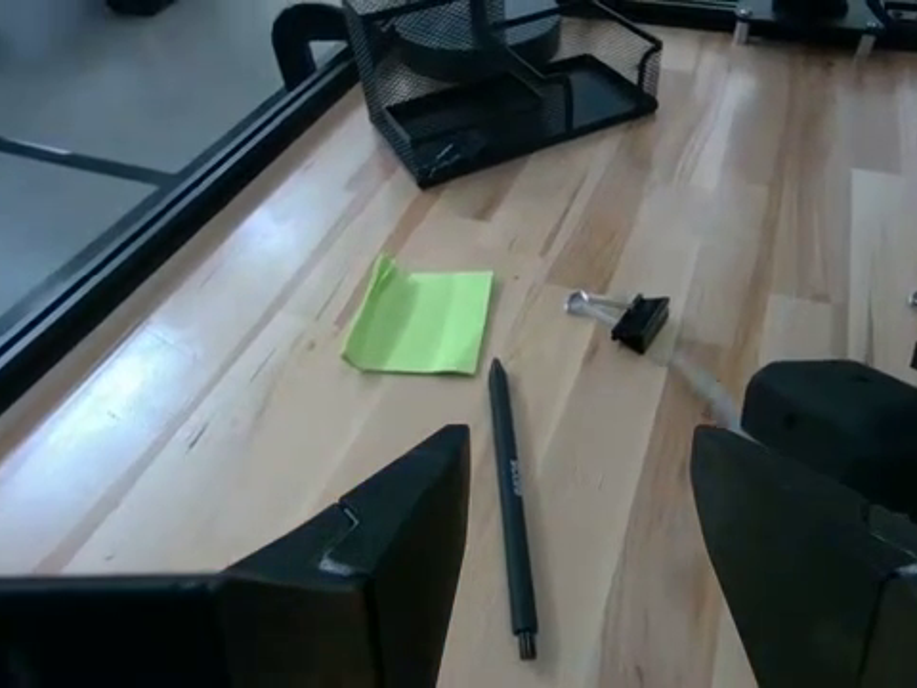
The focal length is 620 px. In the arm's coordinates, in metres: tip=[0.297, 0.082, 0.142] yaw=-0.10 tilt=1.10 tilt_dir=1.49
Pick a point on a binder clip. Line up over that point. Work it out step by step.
Binder clip: at (637, 316)
Where the gripper would land: below the image
Gap right in the image ≈ 0.037 m
Gap up in the image ≈ 0.183 m
Image right, in the arm's axes = (cos(yaw), sin(yaw)) = (cos(-0.10), sin(-0.10)) = (0.995, -0.100)
Image up, in the arm's axes = (-sin(yaw), cos(yaw)) = (0.100, 0.995)
Move = gap right · image right + gap up · image up = 0.037 · (0.995, -0.100) + 0.183 · (0.100, 0.995) = (0.055, 0.178) m
New position = tip + move = (0.297, 0.082) + (0.055, 0.178) = (0.352, 0.260) m
Distance to move = √(0.055² + 0.178²) = 0.186 m
Lined up before the move (within 0.02 m)? 0.186 ≥ 0.02, so no
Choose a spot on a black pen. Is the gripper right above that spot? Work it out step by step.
Black pen: at (522, 602)
Where the gripper would land: below the image
Gap right in the image ≈ -0.023 m
Gap up in the image ≈ 0.033 m
Image right, in the arm's axes = (cos(yaw), sin(yaw)) = (cos(-0.10), sin(-0.10)) = (0.995, -0.100)
Image up, in the arm's axes = (-sin(yaw), cos(yaw)) = (0.100, 0.995)
Move = gap right · image right + gap up · image up = -0.023 · (0.995, -0.100) + 0.033 · (0.100, 0.995) = (-0.020, 0.035) m
New position = tip + move = (0.297, 0.082) + (-0.020, 0.035) = (0.277, 0.117) m
Distance to move = √((-0.020)² + 0.035²) = 0.040 m
Lined up (within 0.02 m)? 0.040 ≥ 0.02, so no
